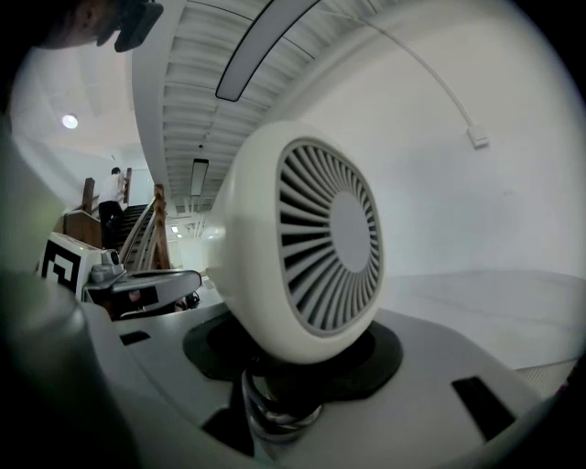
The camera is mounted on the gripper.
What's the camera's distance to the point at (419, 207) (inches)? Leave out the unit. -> 17.9
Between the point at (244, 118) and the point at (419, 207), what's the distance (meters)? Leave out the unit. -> 1.863
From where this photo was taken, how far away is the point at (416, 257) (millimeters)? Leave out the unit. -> 495
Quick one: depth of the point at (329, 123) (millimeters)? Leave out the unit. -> 652
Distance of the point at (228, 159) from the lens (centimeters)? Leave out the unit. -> 206.8
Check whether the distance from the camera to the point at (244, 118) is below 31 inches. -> Nope
